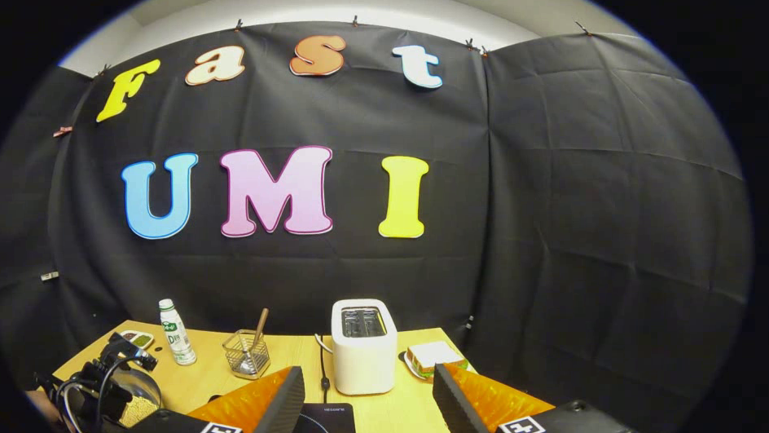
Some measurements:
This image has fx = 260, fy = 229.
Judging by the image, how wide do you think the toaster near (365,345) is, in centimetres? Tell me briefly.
roughly 12.3 cm
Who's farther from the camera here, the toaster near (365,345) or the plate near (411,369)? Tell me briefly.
The farther one is the plate.
